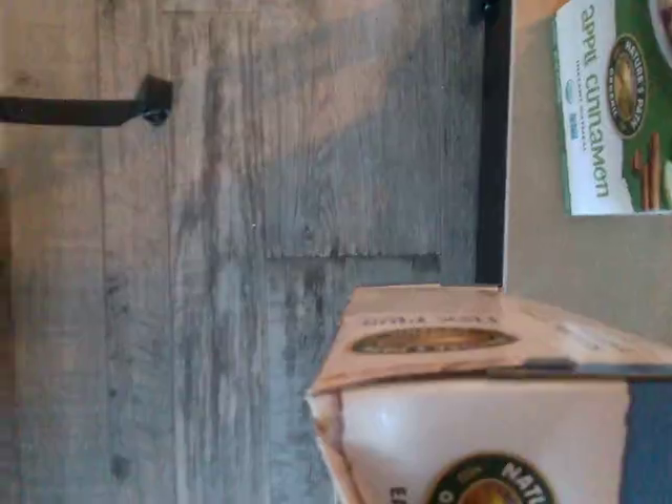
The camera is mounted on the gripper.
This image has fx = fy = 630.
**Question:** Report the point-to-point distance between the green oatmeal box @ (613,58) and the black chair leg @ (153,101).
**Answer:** 30.7 centimeters.

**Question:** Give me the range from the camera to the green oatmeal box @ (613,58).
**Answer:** 32.0 centimeters.

